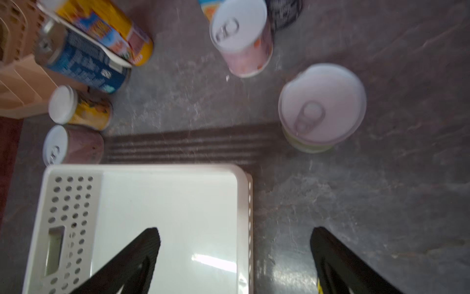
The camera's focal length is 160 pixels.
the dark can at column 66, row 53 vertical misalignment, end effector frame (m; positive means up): 0.091
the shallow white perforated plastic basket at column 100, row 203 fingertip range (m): 0.351
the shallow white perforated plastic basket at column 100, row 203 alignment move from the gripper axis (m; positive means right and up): [-0.261, -0.154]
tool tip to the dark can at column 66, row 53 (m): 0.362
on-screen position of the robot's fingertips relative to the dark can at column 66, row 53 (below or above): below
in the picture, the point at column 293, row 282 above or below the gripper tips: below
